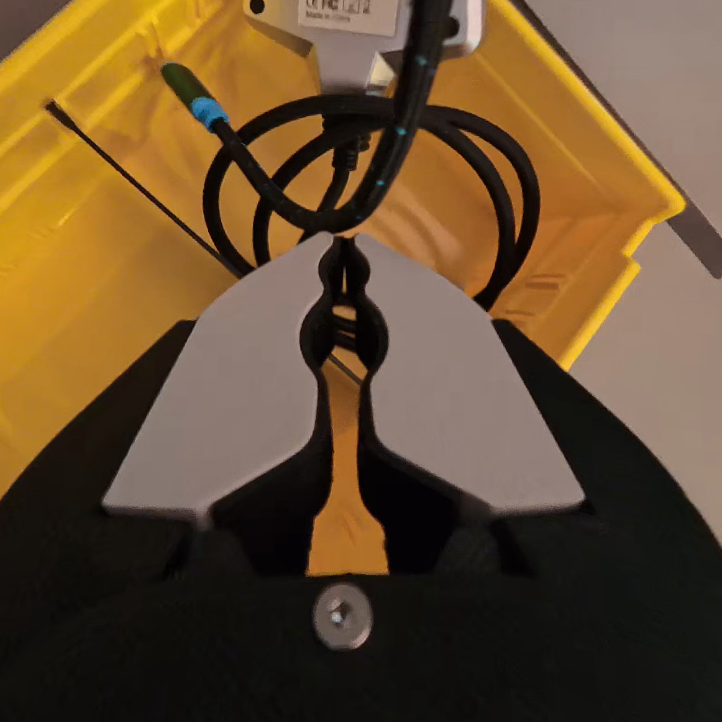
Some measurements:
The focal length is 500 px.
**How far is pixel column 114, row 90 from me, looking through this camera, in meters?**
0.184 m

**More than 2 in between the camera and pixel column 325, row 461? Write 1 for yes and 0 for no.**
1

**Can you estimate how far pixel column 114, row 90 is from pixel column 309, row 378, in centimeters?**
17.6 cm

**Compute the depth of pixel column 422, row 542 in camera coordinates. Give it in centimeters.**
7.9 cm

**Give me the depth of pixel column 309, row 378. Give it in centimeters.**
8.5 cm

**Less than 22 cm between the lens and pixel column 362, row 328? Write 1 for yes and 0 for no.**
1

